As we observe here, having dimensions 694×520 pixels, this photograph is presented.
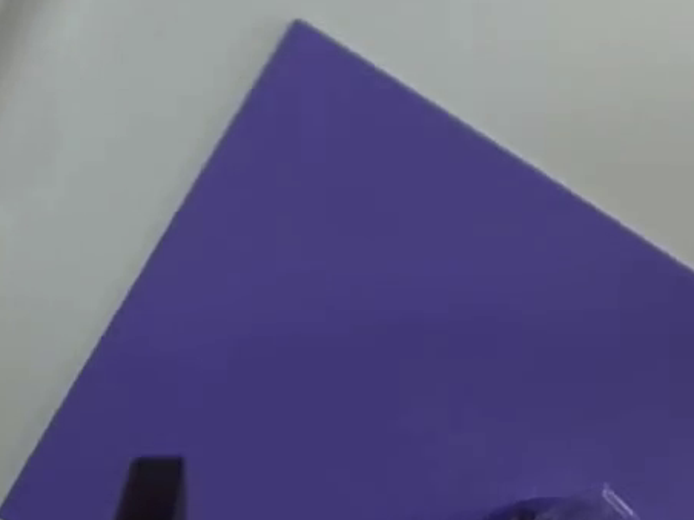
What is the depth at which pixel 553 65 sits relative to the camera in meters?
0.43

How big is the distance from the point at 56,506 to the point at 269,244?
15.8 centimetres

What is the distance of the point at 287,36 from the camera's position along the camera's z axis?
1.391 feet

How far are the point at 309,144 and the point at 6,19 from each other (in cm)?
12.1

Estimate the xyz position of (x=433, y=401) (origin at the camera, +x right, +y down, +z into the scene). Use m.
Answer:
(0.036, 0.060, 0.472)

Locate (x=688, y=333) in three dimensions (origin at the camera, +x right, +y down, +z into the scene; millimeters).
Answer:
(137, 31, 463)

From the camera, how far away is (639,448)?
48.0cm

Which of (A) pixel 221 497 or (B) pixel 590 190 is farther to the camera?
(A) pixel 221 497

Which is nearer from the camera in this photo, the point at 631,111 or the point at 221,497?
the point at 631,111

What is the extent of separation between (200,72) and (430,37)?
0.09 m

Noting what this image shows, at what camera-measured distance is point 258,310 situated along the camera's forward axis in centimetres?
45.9

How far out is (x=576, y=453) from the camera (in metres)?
0.48

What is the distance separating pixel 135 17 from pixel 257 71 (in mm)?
48

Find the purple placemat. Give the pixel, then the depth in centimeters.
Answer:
(369, 278), 45.5 centimeters

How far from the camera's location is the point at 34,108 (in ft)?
1.42

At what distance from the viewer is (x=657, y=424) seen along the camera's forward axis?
0.48 metres

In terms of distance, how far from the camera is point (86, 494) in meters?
0.49

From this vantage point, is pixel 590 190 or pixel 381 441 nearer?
pixel 590 190
